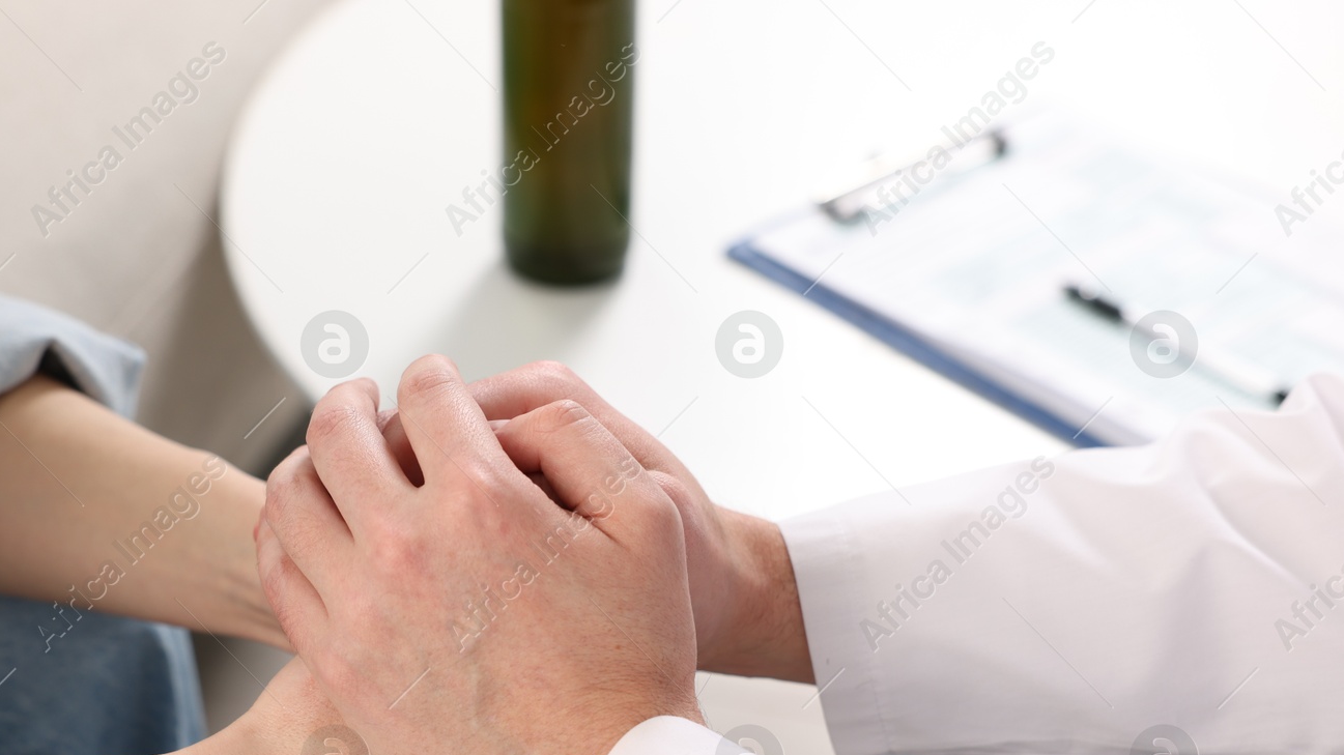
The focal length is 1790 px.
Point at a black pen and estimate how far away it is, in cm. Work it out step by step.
Pixel: (1206, 367)
Endpoints: (1064, 287), (1285, 398)
Size in the image = √((1285 - 1064)² + (398 - 287)²) = 247 px
Actual size ≈ 11.4 cm
Depth = focal length · actual size / size in the image = 1790 · 11.4 / 247 = 82.6 cm
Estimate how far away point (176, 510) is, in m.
0.812
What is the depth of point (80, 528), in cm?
81.3
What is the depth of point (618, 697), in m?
0.604
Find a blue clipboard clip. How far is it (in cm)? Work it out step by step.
Pixel: (910, 179)
Endpoints: (825, 214), (1006, 138)
Size in the image = √((1006 - 825)² + (214 - 138)²) = 196 px
Actual size ≈ 10.4 cm
Depth = focal length · actual size / size in the image = 1790 · 10.4 / 196 = 95.0 cm
